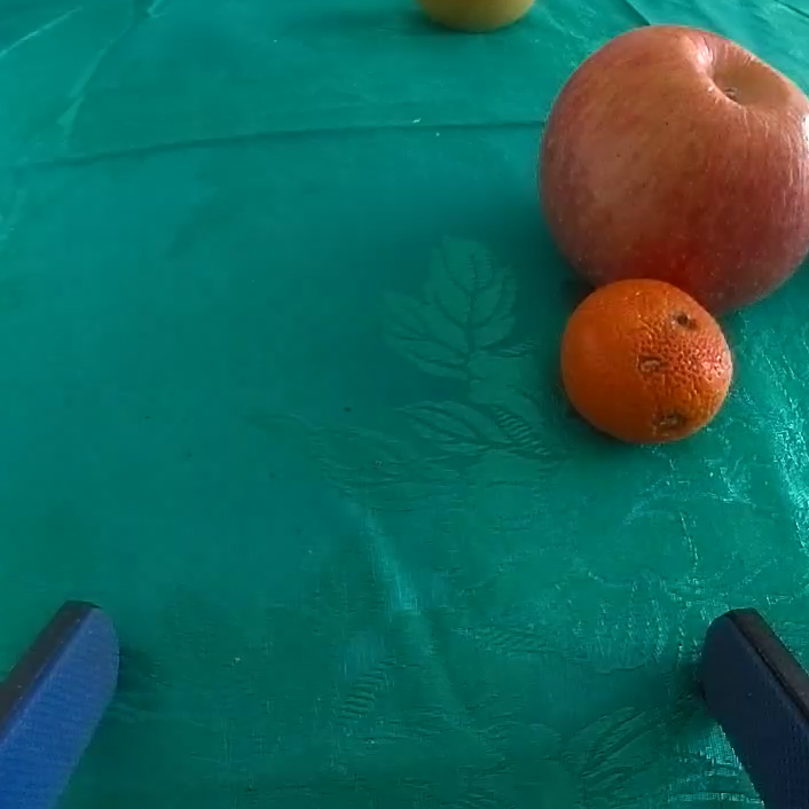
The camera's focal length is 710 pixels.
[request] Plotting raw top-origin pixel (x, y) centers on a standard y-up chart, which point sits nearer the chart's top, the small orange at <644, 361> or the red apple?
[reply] The small orange.
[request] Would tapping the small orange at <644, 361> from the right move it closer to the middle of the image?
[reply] Yes.
